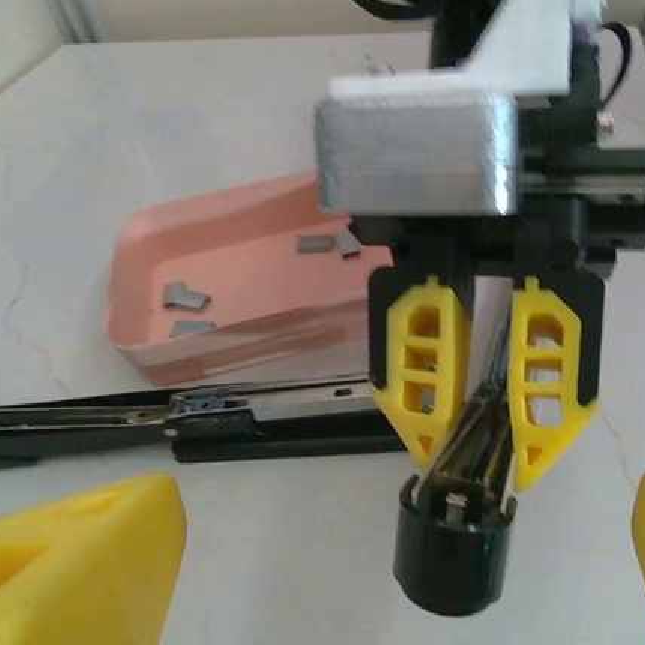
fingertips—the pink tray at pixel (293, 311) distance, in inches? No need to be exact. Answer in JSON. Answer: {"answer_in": 9}
